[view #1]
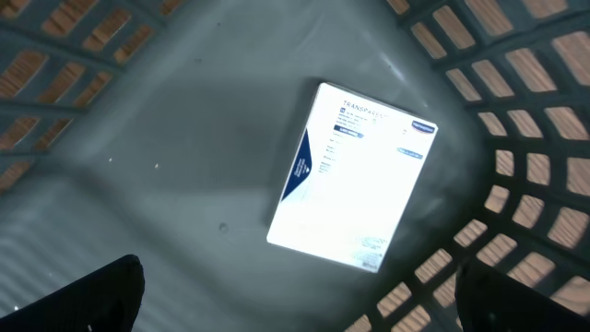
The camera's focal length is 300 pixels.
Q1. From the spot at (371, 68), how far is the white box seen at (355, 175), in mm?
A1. About 73 mm.

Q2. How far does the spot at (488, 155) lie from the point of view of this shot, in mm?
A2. About 211 mm.

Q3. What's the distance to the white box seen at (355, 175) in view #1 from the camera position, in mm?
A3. About 199 mm.

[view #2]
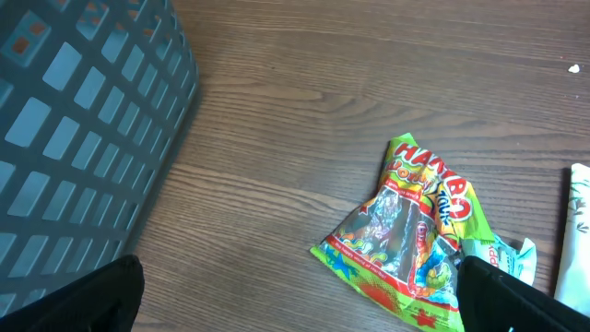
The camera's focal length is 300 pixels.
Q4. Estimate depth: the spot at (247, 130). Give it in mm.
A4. About 356 mm.

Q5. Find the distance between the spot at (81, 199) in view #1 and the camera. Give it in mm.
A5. About 207 mm.

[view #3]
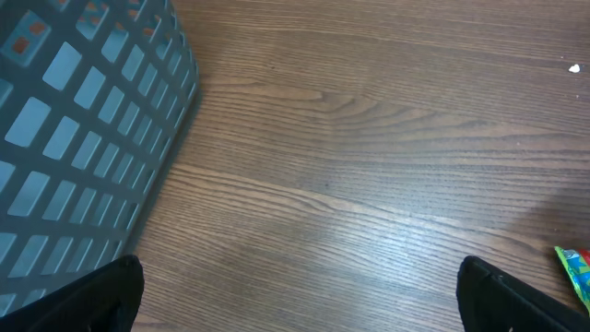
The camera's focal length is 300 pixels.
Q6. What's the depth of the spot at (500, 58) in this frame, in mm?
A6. About 354 mm.

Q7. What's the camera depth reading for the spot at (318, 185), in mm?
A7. About 327 mm.

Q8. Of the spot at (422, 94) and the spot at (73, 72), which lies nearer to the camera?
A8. The spot at (73, 72).

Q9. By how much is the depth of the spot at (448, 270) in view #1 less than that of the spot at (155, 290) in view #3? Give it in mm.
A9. 108 mm.

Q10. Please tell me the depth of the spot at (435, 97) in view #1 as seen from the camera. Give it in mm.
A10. About 208 mm.

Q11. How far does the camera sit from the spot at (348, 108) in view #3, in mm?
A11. About 353 mm.

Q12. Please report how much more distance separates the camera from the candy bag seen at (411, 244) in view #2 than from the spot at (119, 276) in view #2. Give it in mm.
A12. About 189 mm.

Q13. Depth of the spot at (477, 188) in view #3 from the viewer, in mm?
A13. About 310 mm.

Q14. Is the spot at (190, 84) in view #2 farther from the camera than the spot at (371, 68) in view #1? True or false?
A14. True.

